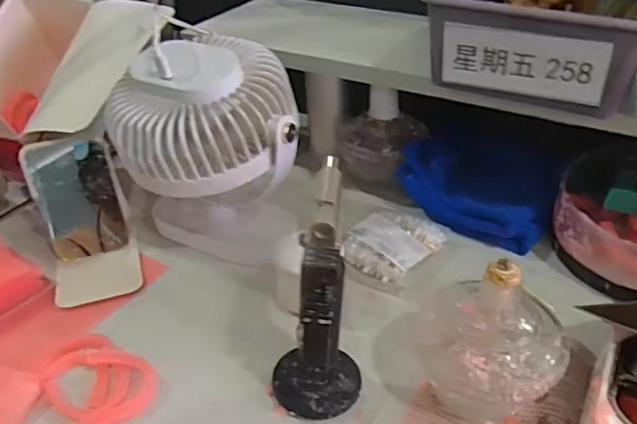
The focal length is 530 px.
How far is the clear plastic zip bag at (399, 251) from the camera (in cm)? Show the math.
Edge pixels: (356, 273), (419, 217)
True size ≈ 7.3 cm
Size in the image = √((419 − 356)² + (273 − 217)²) = 84 px
Depth = focal length × true size ÷ size in the image = 530 × 7.3 ÷ 84 = 46.1 cm
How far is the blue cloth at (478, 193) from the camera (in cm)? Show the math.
Edge pixels: (400, 162), (552, 212)
True size ≈ 14.5 cm
Size in the image = √((552 − 400)² + (212 − 162)²) = 160 px
Depth = focal length × true size ÷ size in the image = 530 × 14.5 ÷ 160 = 48.0 cm
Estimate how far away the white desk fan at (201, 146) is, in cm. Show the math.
Edge pixels: (201, 29), (201, 251)
True size ≈ 18.3 cm
Size in the image = 251 − 29 = 222 px
Depth = focal length × true size ÷ size in the image = 530 × 18.3 ÷ 222 = 43.7 cm
